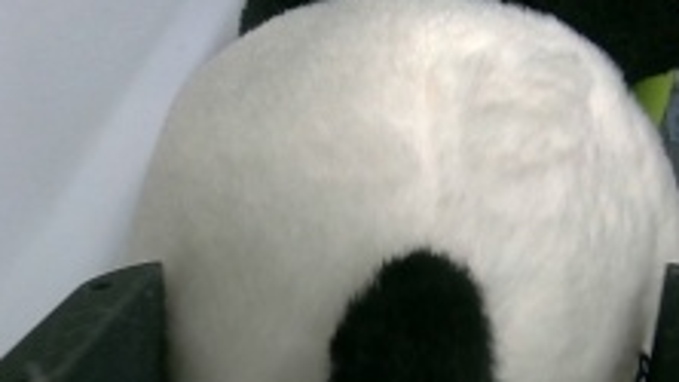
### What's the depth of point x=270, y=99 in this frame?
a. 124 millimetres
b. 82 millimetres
a. 124 millimetres

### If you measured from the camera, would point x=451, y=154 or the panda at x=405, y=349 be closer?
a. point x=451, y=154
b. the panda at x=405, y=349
b. the panda at x=405, y=349

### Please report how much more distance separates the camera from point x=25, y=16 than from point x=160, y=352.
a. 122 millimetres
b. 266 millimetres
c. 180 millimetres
c. 180 millimetres

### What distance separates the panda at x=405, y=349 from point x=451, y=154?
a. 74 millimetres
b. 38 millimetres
b. 38 millimetres

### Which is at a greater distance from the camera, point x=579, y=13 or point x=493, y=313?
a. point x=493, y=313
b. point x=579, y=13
b. point x=579, y=13

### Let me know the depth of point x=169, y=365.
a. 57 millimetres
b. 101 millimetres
b. 101 millimetres

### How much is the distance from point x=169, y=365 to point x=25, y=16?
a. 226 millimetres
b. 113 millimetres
a. 226 millimetres

